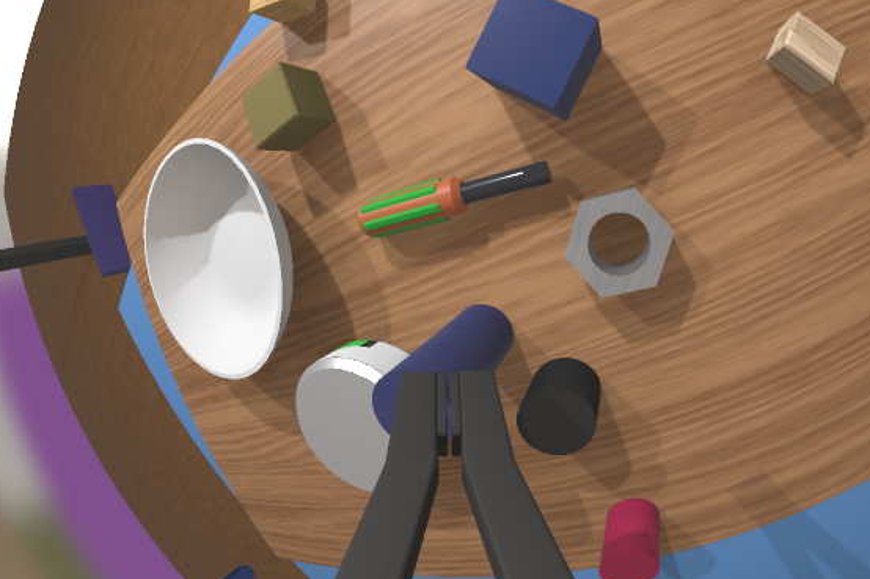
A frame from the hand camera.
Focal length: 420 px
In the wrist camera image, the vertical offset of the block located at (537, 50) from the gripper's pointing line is 2.4 in up.
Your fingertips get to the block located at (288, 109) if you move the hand 2.9 in to the left, 1.3 in up and 5.2 in forward.
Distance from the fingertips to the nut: 3.8 in.
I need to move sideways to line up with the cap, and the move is 1.8 in to the right.
